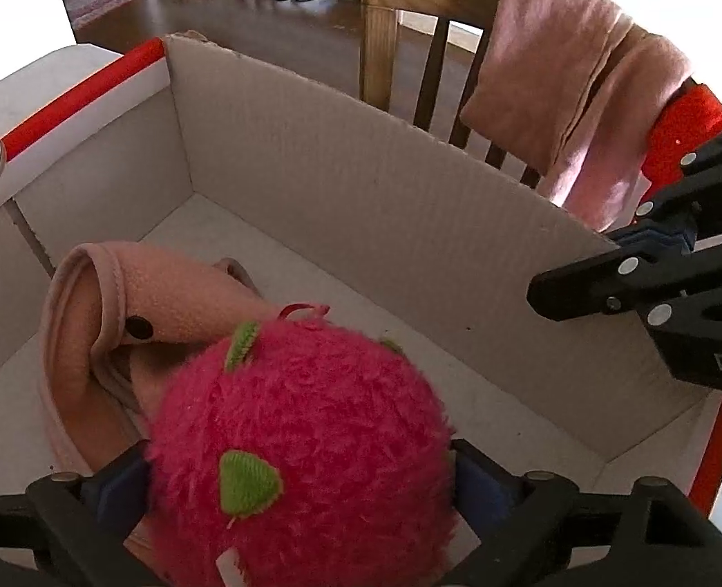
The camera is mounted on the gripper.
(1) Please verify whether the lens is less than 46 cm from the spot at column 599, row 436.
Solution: yes
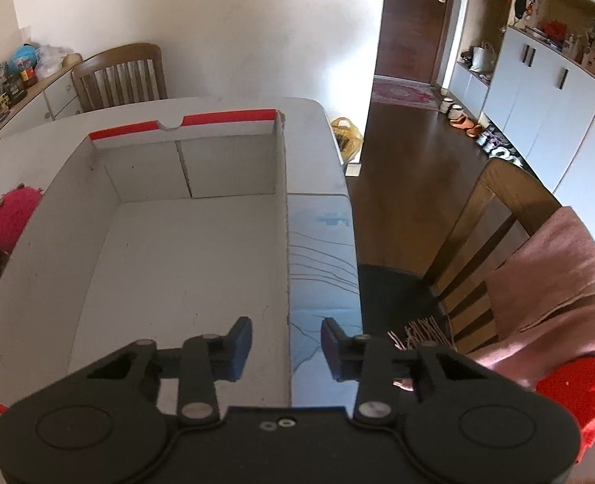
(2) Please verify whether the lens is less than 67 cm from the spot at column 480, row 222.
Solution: no
